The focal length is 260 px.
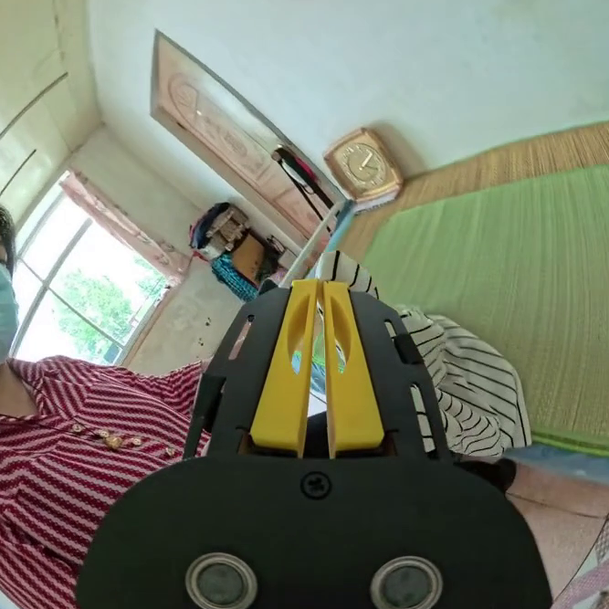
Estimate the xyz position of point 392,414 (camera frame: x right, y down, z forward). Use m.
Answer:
(0.024, 0.031, 0.066)

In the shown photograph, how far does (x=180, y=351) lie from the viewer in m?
2.753

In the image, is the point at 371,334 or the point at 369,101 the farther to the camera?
the point at 369,101

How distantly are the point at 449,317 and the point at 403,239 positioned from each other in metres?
0.388

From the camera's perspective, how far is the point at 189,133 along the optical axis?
1691 millimetres

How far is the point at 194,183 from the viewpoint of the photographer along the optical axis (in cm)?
224.4

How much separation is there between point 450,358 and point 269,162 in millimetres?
1553

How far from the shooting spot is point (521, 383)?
313 millimetres

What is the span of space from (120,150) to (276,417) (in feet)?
11.624

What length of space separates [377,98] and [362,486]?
1.121 metres

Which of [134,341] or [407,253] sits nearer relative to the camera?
[407,253]

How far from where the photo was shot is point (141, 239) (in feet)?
7.865

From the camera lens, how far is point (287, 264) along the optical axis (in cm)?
243.5

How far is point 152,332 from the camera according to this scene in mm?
2635

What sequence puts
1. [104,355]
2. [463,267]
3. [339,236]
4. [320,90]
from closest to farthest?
[463,267] < [320,90] < [339,236] < [104,355]

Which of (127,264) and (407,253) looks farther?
(127,264)

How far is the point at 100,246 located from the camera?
8.210ft

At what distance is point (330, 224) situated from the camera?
1266 millimetres

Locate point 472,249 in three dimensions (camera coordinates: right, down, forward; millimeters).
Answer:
(421, -133, 548)

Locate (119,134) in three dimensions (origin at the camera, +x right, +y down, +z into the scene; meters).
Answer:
(-2.198, -1.917, 2.117)

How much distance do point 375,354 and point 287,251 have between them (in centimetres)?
240.4

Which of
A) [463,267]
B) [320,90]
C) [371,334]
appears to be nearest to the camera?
[371,334]

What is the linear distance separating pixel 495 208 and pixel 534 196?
117 mm
